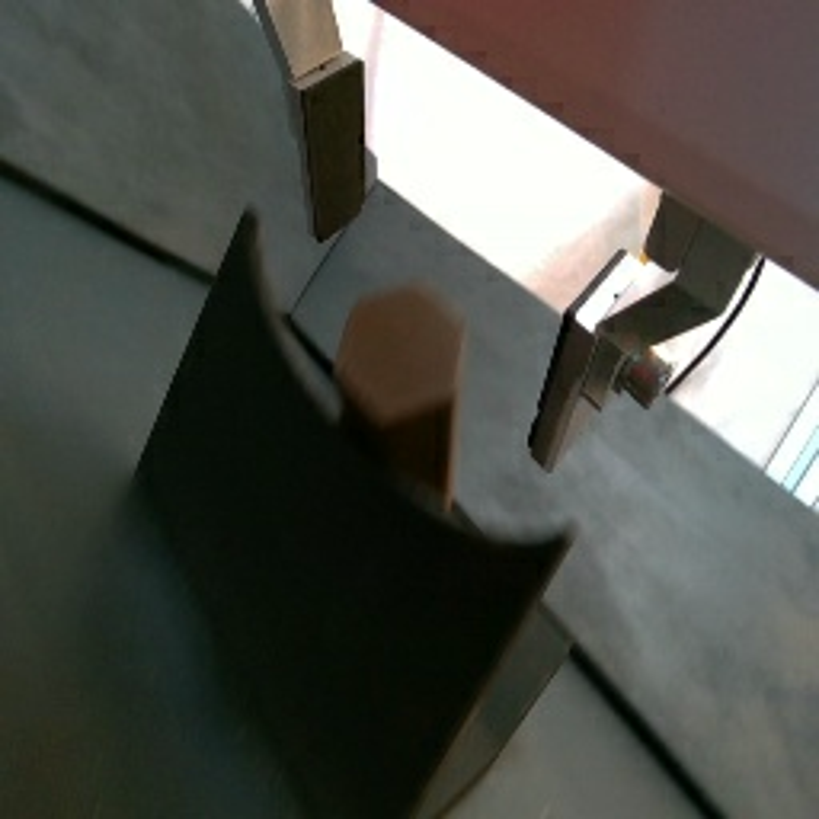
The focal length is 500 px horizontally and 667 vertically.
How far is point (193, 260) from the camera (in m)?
0.373
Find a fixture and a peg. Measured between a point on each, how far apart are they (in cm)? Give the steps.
Fixture: pixel (305, 529), depth ~ 12.5 cm
Peg: pixel (411, 379), depth ~ 11.6 cm
Gap across the image ~ 3.8 cm
Depth gap = 12.5 - 11.6 = 0.9 cm
Total distance = sqrt(gap across the image**2 + depth gap**2) = sqrt(3.8**2 + 0.9**2) = 3.9 cm
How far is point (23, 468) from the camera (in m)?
0.134
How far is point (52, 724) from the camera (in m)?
0.093
